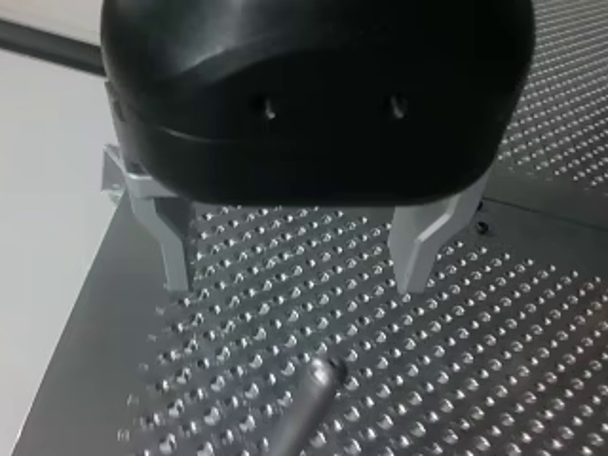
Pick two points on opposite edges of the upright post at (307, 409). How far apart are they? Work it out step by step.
Real size ≈ 1.0 cm
Opposite edges: (292, 401), (322, 417)
Size in pixels = √((322 − 292)² + (417 − 401)²) = 34 px
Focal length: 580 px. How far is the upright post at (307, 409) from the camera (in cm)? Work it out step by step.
Depth = focal length × real size ÷ size in pixels = 580 × 1.0 ÷ 34 = 17.1 cm
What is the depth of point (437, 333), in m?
0.39
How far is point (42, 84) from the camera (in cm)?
51.2
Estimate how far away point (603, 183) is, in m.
0.58
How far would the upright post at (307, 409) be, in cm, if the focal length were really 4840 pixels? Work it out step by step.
Depth = focal length × real size ÷ size in pixels = 4840 × 1.0 ÷ 34 = 142.4 cm
